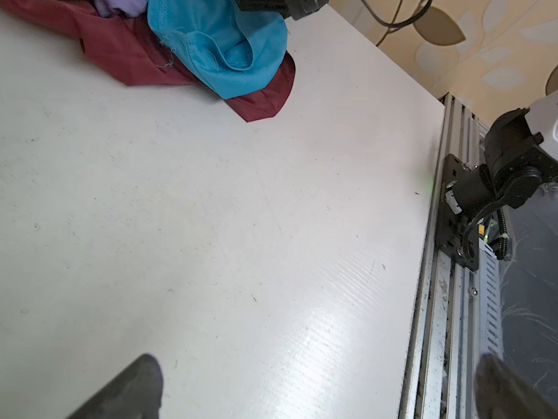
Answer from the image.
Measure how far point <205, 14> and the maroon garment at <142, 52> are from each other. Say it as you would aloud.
Eight centimetres
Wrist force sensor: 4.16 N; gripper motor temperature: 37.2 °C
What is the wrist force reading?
4.16 N
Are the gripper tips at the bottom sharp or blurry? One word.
Blurry
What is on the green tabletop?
The tabletop is white, not green, and has crumpled fabric on it.
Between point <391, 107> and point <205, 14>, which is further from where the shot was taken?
Point <391, 107>
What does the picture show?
A robot's view of a scuffed white tabletop with crumpled fabric at the top and a black mechanical device on a metal rail at the right.
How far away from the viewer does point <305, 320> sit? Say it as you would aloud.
Twenty-nine centimetres
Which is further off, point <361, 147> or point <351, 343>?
Point <361, 147>
